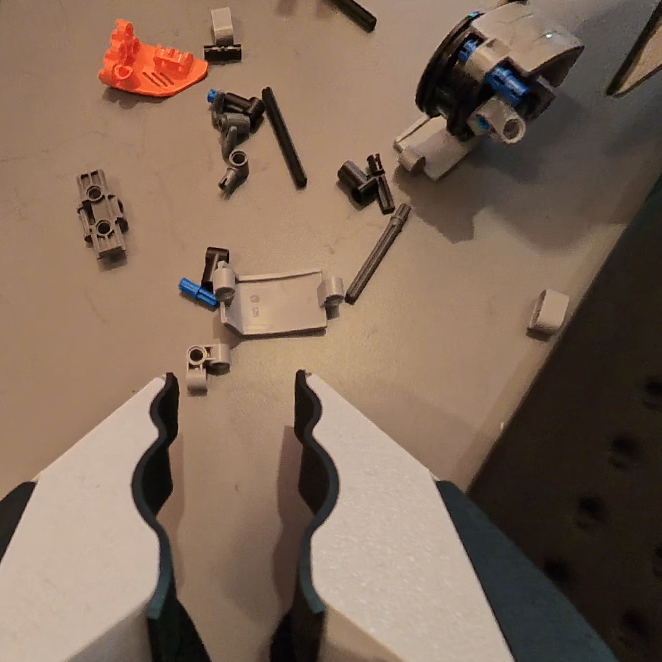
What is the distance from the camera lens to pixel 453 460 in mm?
175

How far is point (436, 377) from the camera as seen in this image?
18.7cm

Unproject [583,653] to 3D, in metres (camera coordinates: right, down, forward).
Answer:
(0.032, 0.042, 0.064)

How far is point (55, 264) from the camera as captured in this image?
188mm

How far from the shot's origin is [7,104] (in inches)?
8.49

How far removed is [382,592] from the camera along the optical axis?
0.068 metres

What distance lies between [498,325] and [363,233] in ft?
0.200

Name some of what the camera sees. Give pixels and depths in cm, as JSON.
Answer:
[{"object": "orange wedge-shaped panel", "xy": [149, 66], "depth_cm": 22.9}, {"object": "blue pin", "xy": [197, 290], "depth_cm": 18.5}, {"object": "black axle rod", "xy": [284, 137], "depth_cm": 21.6}]

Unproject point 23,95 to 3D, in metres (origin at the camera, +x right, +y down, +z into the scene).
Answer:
(-0.135, -0.100, 0.218)

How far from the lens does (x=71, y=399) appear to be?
0.167m

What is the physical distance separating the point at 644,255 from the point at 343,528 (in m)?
0.163

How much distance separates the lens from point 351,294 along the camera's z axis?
0.193 meters

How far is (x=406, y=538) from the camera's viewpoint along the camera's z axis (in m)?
0.079

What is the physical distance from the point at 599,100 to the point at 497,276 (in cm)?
8.9
